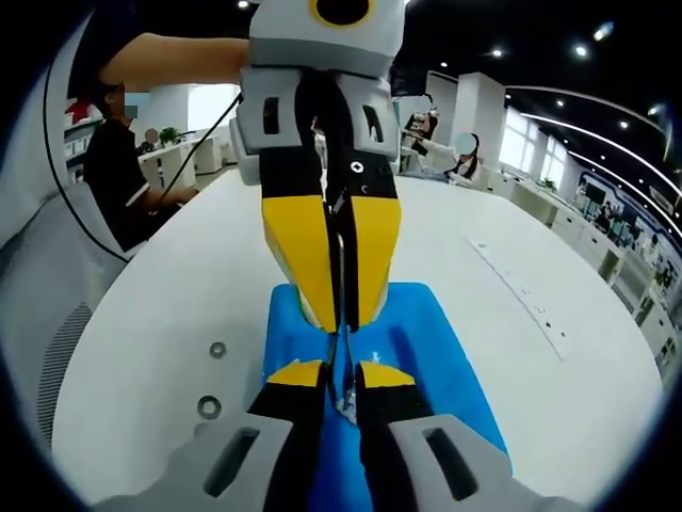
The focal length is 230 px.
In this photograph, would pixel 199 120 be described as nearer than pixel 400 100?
No

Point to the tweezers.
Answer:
[341, 368]

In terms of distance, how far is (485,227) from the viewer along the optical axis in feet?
1.477

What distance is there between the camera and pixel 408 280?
0.865 feet

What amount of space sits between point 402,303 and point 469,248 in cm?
25.4

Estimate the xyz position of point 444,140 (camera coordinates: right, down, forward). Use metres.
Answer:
(2.112, -2.518, 3.868)

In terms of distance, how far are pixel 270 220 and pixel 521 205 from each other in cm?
323.8

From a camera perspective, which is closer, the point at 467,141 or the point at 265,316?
the point at 265,316

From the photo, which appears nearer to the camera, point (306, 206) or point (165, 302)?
point (306, 206)

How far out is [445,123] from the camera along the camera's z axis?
3664 millimetres

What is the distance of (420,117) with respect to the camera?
209.5cm

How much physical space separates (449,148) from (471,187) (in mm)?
434

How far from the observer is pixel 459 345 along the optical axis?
126mm

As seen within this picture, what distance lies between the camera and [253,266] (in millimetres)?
254

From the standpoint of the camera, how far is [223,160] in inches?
147.70

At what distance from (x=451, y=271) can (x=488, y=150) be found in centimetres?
440.9

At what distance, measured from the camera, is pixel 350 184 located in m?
0.081

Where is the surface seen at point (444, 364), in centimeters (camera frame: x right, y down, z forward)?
(7.0, 7.1, 13.2)
